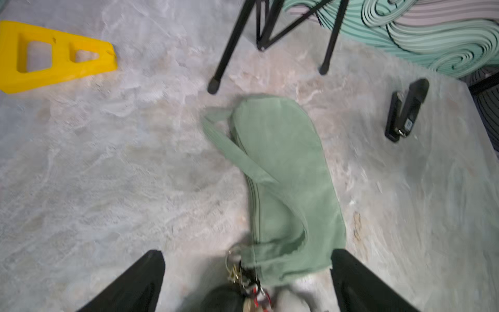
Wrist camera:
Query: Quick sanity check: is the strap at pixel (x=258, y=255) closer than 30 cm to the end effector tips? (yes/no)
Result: Yes.
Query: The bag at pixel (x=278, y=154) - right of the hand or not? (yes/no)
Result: Yes.
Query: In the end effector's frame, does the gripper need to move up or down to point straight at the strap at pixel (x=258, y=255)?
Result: You'd move down.
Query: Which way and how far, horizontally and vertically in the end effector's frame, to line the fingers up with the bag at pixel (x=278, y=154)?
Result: Move the gripper 5.5 cm to the right and 4.3 cm down.
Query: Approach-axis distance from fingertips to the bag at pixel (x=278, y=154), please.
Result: It's 21.3 cm.
